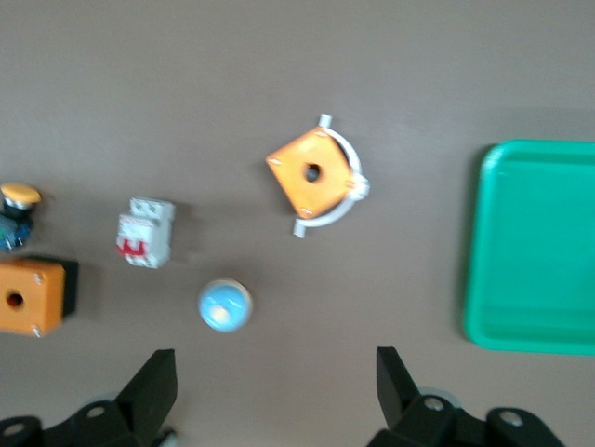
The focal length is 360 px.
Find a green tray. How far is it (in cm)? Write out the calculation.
Location: (532, 272)
Edges: (529, 141), (529, 351)
Apparent span = 351 - 141 = 210 px
True span ≈ 26.2 cm
Distance from the camera = focal length × true span / apparent span = 360 × 26.2 / 210 = 44.9 cm
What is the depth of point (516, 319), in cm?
47.5
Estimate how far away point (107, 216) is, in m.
0.469
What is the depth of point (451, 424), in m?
0.098
